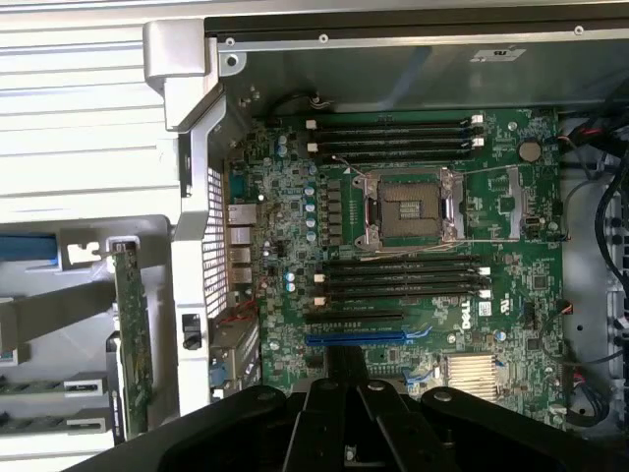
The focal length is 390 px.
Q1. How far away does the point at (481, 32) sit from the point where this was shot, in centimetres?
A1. 22 cm

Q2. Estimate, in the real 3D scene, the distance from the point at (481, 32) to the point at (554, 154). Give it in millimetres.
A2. 188 mm

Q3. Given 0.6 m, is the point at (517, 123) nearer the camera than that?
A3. Yes

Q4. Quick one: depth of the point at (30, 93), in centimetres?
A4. 38 cm

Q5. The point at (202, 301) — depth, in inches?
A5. 8 in

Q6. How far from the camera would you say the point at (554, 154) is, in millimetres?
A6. 353 mm

